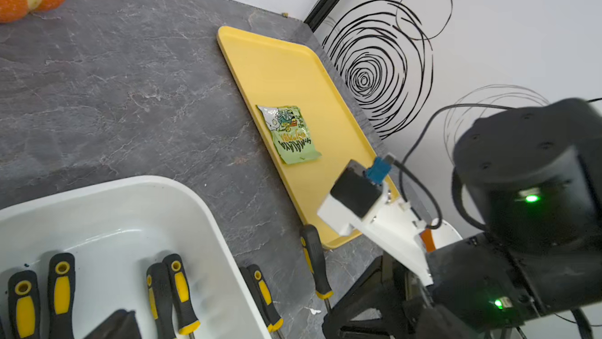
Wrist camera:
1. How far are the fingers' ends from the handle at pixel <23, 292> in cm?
19.8 centimetres
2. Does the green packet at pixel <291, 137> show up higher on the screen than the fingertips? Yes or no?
yes
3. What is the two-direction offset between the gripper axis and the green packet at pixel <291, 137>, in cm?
right by 2.2 centimetres and down by 11.1 centimetres
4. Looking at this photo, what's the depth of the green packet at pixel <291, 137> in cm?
47.5 centimetres
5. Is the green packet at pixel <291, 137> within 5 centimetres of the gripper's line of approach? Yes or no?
no
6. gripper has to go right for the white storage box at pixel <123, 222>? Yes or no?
no
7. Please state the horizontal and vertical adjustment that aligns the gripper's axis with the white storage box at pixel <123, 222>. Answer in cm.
left by 13.0 centimetres and down by 7.8 centimetres
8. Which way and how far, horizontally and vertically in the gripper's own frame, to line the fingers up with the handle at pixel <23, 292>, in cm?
left by 16.6 centimetres and down by 7.9 centimetres
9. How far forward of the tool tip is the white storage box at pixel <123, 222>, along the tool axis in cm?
14.0 centimetres
